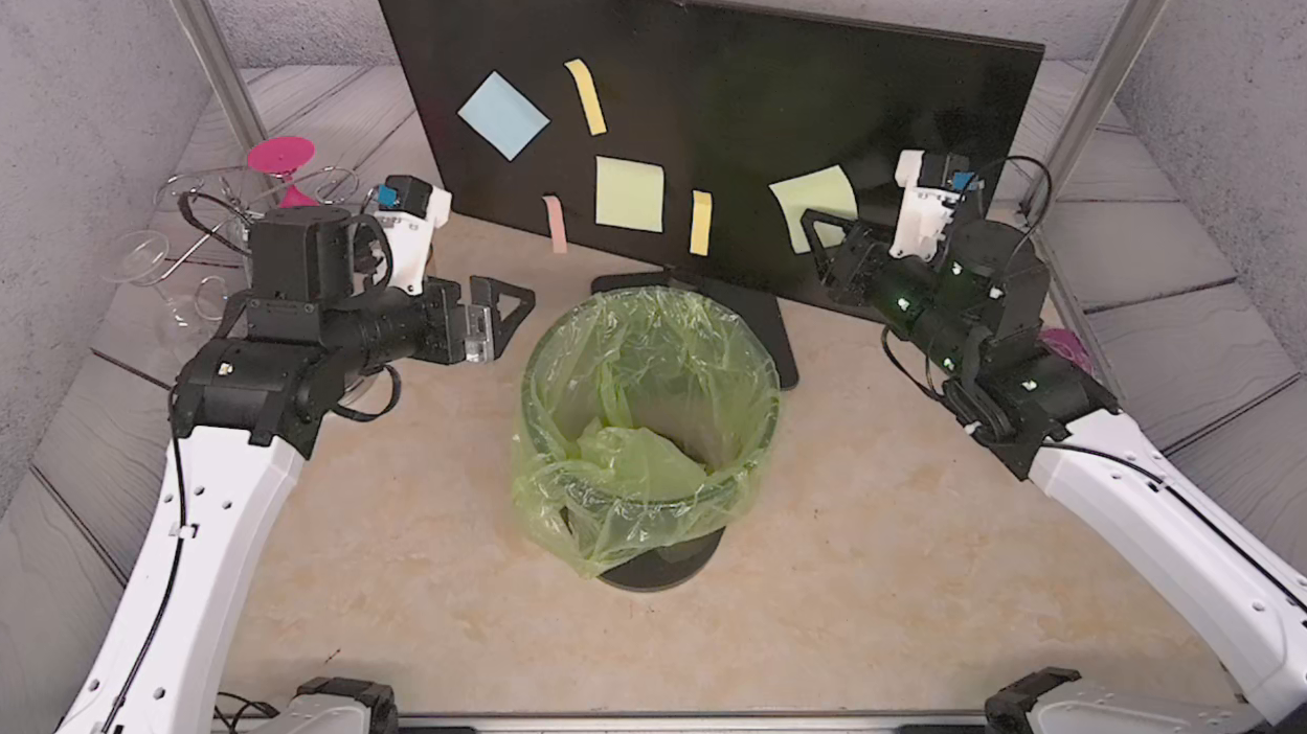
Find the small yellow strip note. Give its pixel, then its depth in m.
(702, 201), 0.822 m
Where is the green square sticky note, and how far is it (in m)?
(629, 193), 0.829 m
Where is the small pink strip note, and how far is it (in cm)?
(558, 229), 93.1 cm
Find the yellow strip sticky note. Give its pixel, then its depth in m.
(594, 117), 0.772 m
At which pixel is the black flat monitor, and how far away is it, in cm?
(686, 135), 98.0 cm
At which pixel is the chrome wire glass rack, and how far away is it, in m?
(200, 248), 0.802 m
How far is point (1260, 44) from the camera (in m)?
0.829
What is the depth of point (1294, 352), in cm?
79.7
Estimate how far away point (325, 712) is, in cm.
61.9
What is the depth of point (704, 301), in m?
0.778
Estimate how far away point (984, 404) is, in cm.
55.6
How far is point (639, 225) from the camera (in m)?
0.841
